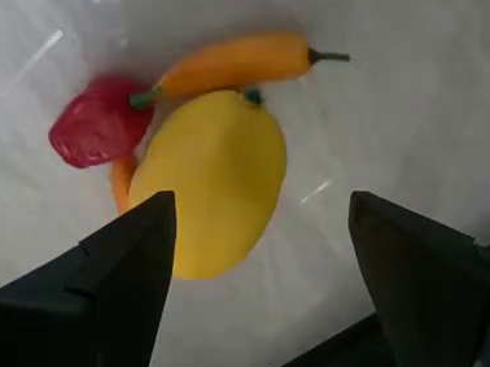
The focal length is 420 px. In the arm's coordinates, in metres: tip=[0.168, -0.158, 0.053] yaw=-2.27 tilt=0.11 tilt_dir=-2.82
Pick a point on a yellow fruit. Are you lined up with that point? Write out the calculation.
Yellow fruit: at (204, 178)
Going straight down, the gripper lands at: (253, 176)
Error right in the image: about -0.015 m
Error up in the image: about 0.002 m
Image right, in the arm's axes = (cos(yaw), sin(yaw)) = (cos(-2.27), sin(-2.27)) = (-0.644, -0.765)
Image up, in the arm's axes = (-sin(yaw), cos(yaw)) = (0.765, -0.644)
Move = error right * image right + error up * image up = -0.015 * (-0.644, -0.765) + 0.002 * (0.765, -0.644) = (0.011, 0.010) m
Target = tip + move = (0.168, -0.158) + (0.011, 0.010) = (0.179, -0.148) m
Distance to move = sqrt(0.011^2 + 0.010^2) = 0.015 m
Lined up (within 0.02 m)? 0.015 < 0.02, so yes
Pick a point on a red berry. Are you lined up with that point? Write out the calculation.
Red berry: at (97, 119)
Going straight down, the gripper lands at: (253, 176)
Error right in the image: about -0.048 m
Error up in the image: about 0.014 m
Image right, in the arm's axes = (cos(yaw), sin(yaw)) = (cos(-2.27), sin(-2.27)) = (-0.644, -0.765)
Image up, in the arm's axes = (-sin(yaw), cos(yaw)) = (0.765, -0.644)
Move = error right * image right + error up * image up = -0.048 * (-0.644, -0.765) + 0.014 * (0.765, -0.644) = (0.042, 0.028) m
Target = tip + move = (0.168, -0.158) + (0.042, 0.028) = (0.210, -0.130) m
Distance to move = sqrt(0.042^2 + 0.028^2) = 0.050 m
Lined up (within 0.02 m)? 0.050 >= 0.02, so no
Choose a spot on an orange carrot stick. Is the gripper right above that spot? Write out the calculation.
Orange carrot stick: at (237, 60)
Going straight down, the gripper lands at: (253, 176)
Error right in the image: about -0.002 m
Error up in the image: about 0.031 m
Image right, in the arm's axes = (cos(yaw), sin(yaw)) = (cos(-2.27), sin(-2.27)) = (-0.644, -0.765)
Image up, in the arm's axes = (-sin(yaw), cos(yaw)) = (0.765, -0.644)
Move = error right * image right + error up * image up = -0.002 * (-0.644, -0.765) + 0.031 * (0.765, -0.644) = (0.025, -0.018) m
Target = tip + move = (0.168, -0.158) + (0.025, -0.018) = (0.193, -0.176) m
Distance to move = sqrt(0.025^2 + (-0.018)^2) = 0.031 m
Lined up (within 0.02 m)? 0.031 >= 0.02, so no
